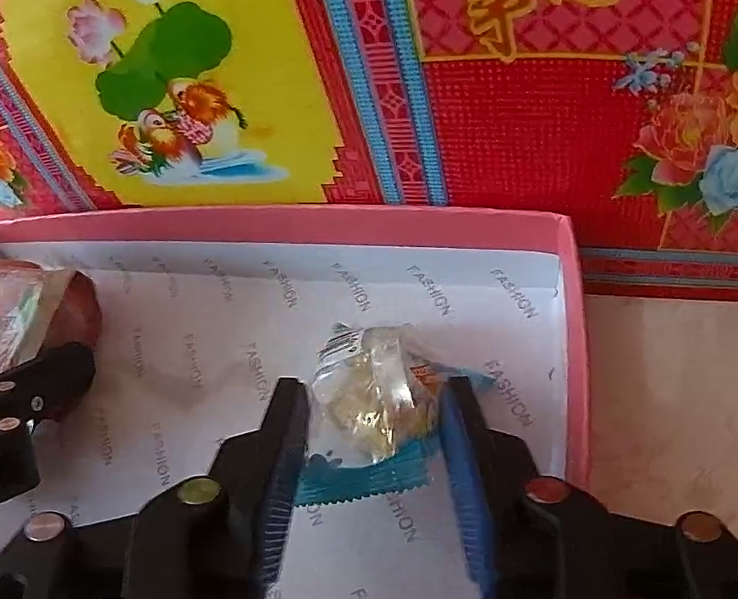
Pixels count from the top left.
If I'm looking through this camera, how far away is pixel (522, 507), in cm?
7.4
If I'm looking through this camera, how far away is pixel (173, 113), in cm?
14.0
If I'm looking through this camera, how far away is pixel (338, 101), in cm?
12.4
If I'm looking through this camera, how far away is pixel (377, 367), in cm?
11.8
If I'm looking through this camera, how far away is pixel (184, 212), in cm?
17.4
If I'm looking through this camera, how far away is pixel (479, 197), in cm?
14.0
